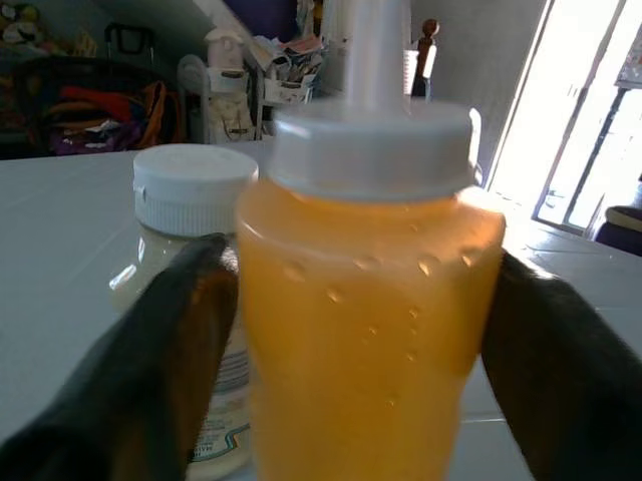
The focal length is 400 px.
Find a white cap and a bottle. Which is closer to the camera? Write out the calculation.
White cap: pixel (188, 185), depth ≈ 12.1 cm
Bottle: pixel (371, 251), depth ≈ 6.6 cm
Comparison: 6.6 < 12.1
Answer: bottle
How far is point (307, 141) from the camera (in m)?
0.067
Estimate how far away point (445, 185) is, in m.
0.068
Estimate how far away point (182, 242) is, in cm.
12.8
